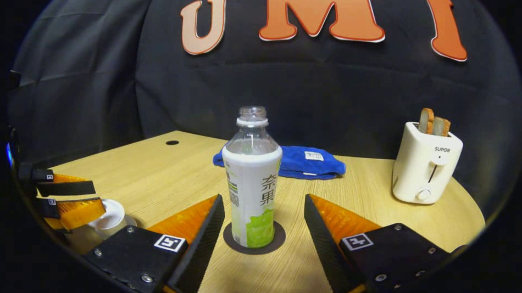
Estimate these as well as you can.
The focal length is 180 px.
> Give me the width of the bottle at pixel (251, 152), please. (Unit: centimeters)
4.6 centimeters wide.
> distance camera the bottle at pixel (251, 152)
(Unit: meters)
It's roughly 0.145 meters from the lens.
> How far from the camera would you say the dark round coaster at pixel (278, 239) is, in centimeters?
20.1 centimeters or so.
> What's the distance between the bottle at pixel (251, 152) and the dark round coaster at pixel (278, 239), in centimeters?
Around 17.6 centimeters, point to point.
